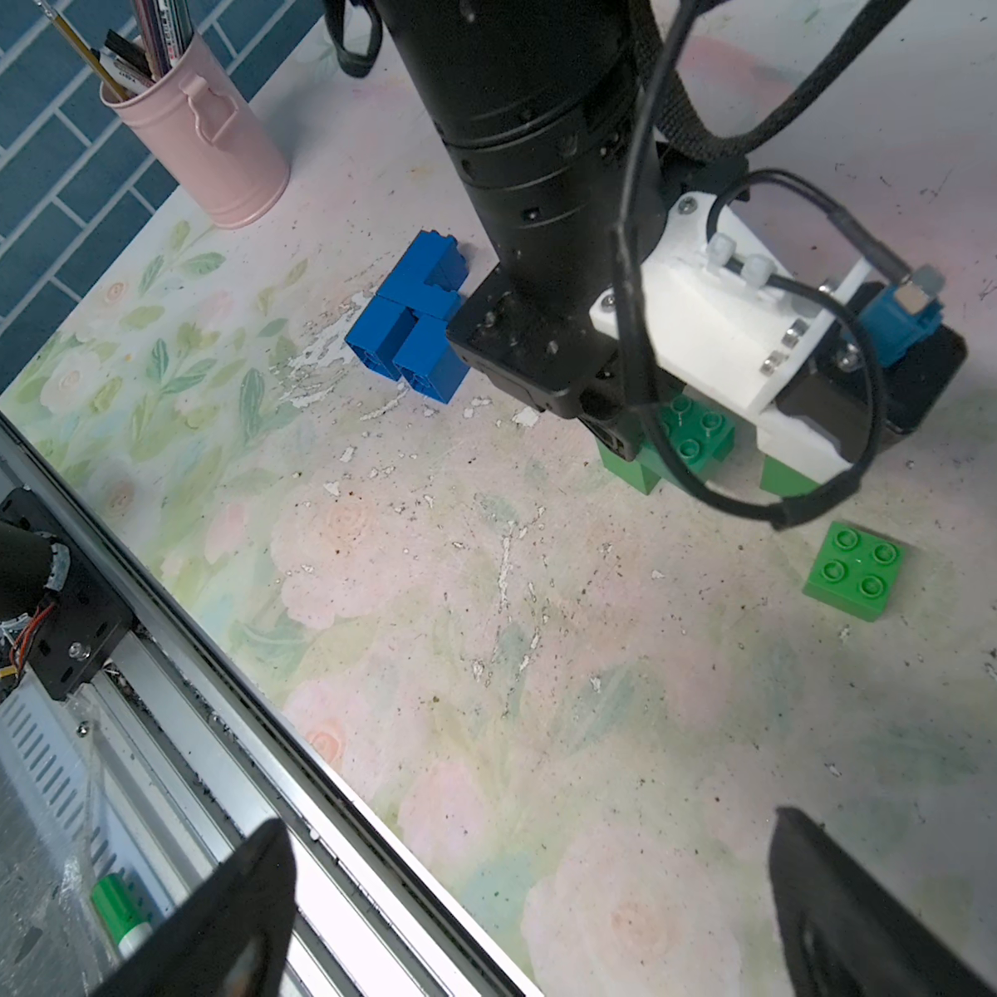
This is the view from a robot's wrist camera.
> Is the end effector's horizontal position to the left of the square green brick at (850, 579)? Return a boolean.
True
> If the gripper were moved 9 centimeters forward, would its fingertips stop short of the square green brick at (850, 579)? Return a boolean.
True
